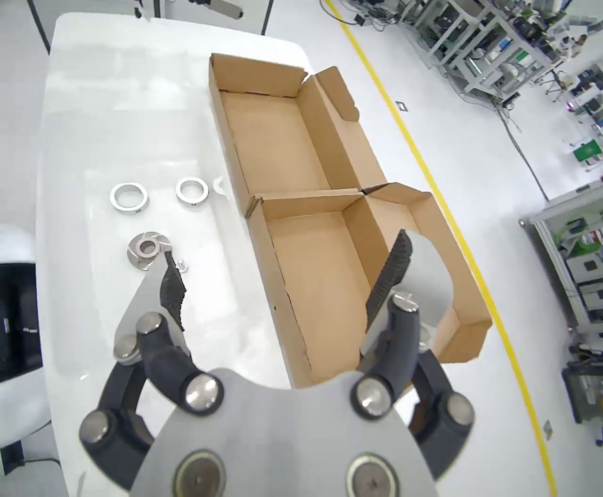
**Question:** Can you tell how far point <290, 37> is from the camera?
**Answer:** around 6.2 feet

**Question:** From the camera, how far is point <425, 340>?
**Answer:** around 0.3 feet

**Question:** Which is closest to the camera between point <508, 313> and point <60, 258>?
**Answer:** point <60, 258>

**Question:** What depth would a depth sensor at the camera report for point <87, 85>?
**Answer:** around 1.2 feet

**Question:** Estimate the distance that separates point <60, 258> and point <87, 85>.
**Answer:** around 1.0 feet

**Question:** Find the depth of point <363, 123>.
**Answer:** around 5.9 feet

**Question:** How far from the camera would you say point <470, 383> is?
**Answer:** around 4.3 feet

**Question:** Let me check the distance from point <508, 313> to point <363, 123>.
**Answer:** around 6.3 feet

